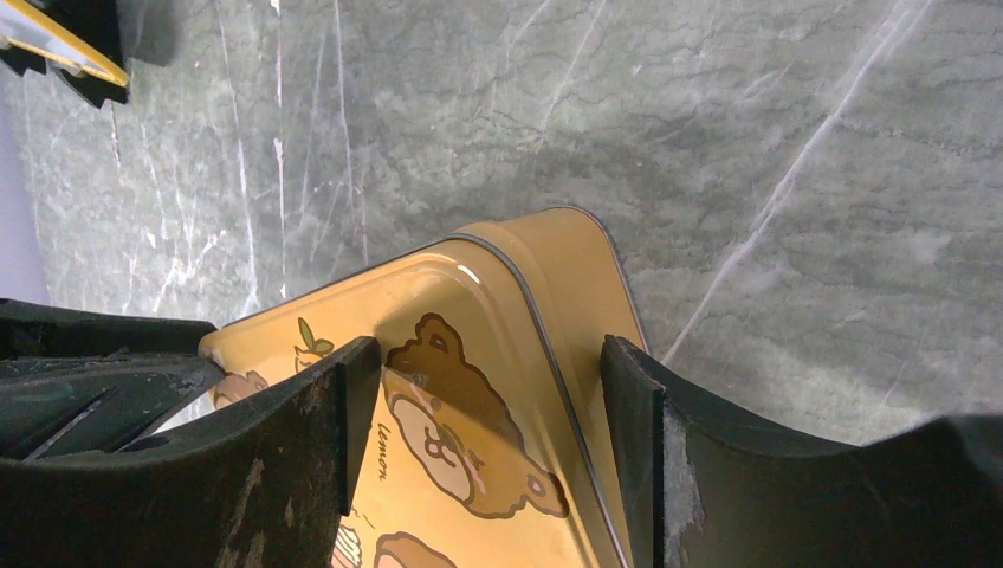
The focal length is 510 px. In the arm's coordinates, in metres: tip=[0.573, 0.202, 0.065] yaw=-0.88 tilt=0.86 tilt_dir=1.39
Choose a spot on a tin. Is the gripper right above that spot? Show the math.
Tin: pixel (489, 310)
Where the gripper would land: (491, 346)
Gap right in the picture ~ 0.013 m
Gap up in the picture ~ 0.018 m
Picture right, in the arm's axes = (cos(yaw), sin(yaw)) = (cos(-0.88), sin(-0.88)) = (0.637, -0.771)
Picture up, in the arm's axes = (-sin(yaw), cos(yaw)) = (0.771, 0.637)
Move = gap right * picture right + gap up * picture up = 0.013 * (0.637, -0.771) + 0.018 * (0.771, 0.637) = (0.022, 0.001) m
Goal = tip + move = (0.573, 0.202) + (0.022, 0.001) = (0.595, 0.203) m
Distance to move = sqrt(0.022**2 + 0.001**2) = 0.022 m
Lined up (within 0.02 m)? 0.022 >= 0.02, so no
